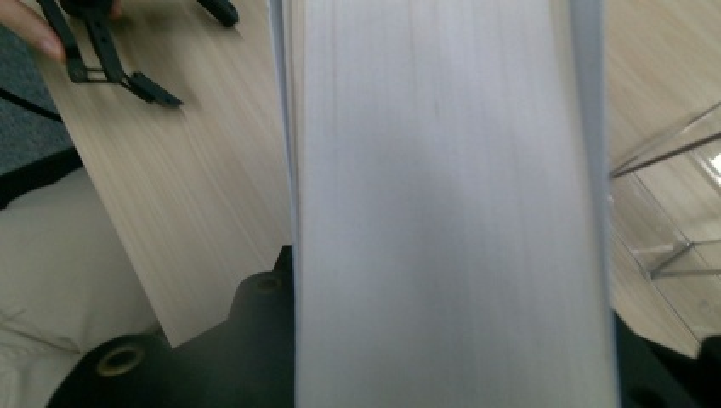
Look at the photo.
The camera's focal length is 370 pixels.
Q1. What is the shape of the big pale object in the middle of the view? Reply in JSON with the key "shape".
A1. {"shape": "rectangular"}

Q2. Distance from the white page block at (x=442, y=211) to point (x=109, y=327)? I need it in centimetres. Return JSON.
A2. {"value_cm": 41.5}

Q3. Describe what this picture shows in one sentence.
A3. A thick stack of pale pages, like a closed book seen edge-on, is close to the camera above a light wood-grain table, with black gripper parts at the bottom, a hand by a black device at the top left and a clear see-through object on the right.

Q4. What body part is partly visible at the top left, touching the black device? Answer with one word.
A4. Hand

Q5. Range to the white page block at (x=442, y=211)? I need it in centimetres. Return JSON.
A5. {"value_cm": 6.9}

